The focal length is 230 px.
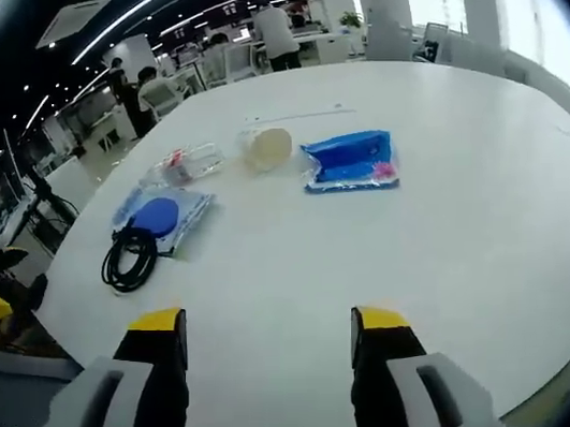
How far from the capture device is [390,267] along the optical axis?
20.2 cm

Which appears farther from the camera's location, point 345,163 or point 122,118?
point 122,118

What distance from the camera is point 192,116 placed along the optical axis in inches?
27.88

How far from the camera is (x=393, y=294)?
18.3cm

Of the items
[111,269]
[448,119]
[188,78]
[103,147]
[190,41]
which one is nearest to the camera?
[111,269]

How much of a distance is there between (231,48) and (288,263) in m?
2.465

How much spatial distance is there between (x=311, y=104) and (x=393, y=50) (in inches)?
67.73

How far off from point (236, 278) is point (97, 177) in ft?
13.176

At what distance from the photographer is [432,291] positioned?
17.3 cm

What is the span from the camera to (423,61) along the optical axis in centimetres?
139.6

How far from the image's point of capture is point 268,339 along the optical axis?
18.0cm

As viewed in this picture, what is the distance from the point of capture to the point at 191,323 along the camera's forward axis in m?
0.202

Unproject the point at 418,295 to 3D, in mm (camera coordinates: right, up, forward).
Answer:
(125, -75, 175)

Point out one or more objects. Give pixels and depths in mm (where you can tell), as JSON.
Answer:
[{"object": "coiled black cable", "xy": [128, 261]}, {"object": "blue packet", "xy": [351, 161], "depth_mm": 303}, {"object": "blue disc", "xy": [158, 217], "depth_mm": 318}, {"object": "white round table", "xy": [478, 219]}]

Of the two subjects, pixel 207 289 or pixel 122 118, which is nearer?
pixel 207 289

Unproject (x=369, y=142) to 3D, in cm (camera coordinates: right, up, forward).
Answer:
(11.7, 9.7, 28.6)

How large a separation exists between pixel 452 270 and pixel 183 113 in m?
0.967

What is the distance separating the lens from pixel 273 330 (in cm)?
18.5
